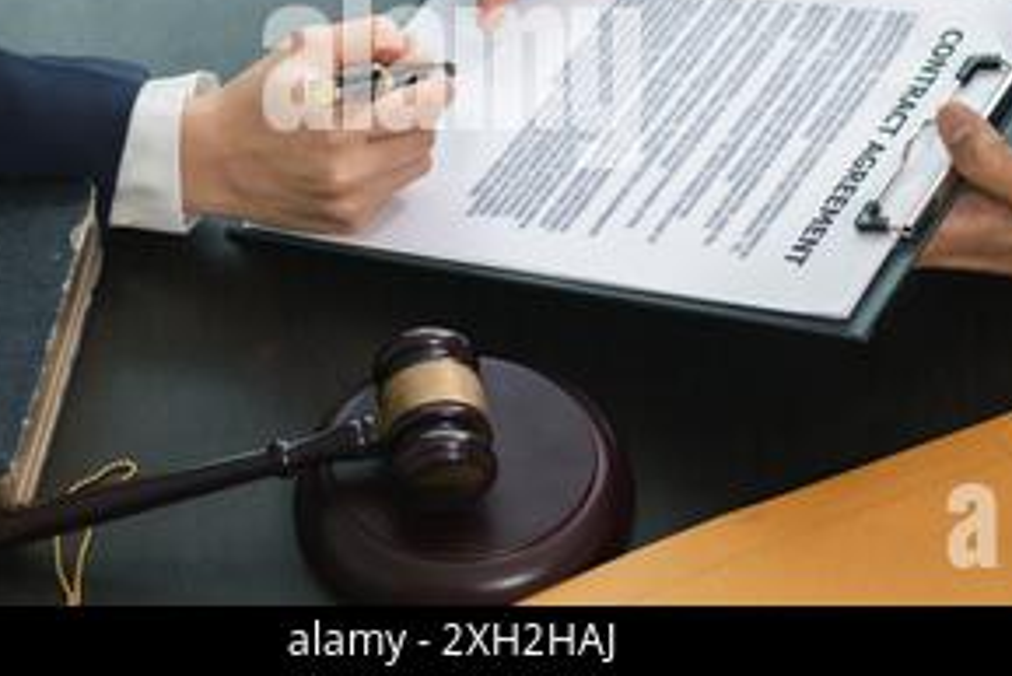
Side to side, the width of the gavel sound block is about 0.4 ft.
